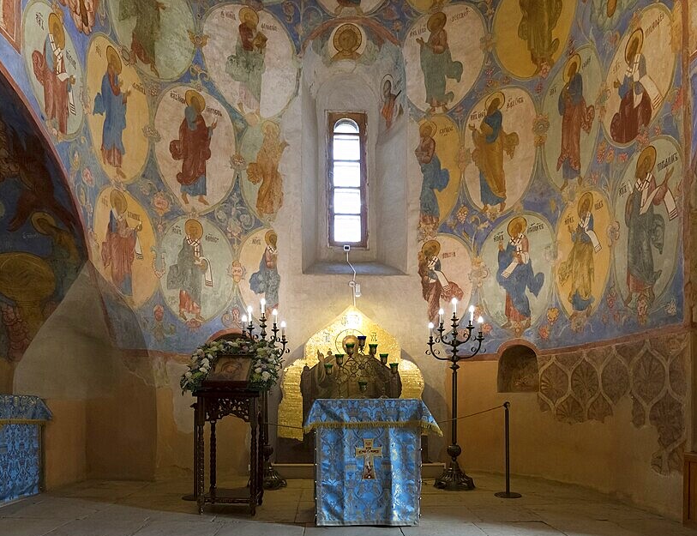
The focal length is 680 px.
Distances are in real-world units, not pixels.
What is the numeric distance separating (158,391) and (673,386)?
7.19m

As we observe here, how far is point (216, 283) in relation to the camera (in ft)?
38.3

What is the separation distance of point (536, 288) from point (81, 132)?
7.35 meters

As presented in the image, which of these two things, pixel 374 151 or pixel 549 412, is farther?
pixel 374 151

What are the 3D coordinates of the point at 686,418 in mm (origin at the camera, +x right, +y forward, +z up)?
(3596, 7480, -1608)

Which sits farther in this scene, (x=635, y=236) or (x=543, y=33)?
(x=543, y=33)

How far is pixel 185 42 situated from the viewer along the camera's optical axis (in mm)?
11739

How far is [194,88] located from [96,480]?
6.62 meters

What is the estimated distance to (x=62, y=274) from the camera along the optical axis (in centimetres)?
937

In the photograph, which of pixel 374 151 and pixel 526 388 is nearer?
pixel 526 388

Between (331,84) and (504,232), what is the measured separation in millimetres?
4688

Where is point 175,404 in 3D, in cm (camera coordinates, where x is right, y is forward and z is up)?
(-278, 1087, -218)

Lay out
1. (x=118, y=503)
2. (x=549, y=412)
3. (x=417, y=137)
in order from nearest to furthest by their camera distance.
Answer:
(x=118, y=503) → (x=549, y=412) → (x=417, y=137)

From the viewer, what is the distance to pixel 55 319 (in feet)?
32.3

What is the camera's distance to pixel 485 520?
744 cm

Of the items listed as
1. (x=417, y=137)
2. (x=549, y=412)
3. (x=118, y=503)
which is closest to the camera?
(x=118, y=503)

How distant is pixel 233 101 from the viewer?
40.3ft

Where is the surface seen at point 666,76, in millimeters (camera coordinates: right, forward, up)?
(3708, 8134, 2234)

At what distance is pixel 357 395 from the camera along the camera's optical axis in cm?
1103

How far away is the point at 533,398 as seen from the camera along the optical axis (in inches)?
435

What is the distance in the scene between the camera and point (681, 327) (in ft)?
24.9

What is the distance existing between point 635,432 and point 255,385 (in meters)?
4.68

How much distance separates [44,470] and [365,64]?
9.25m
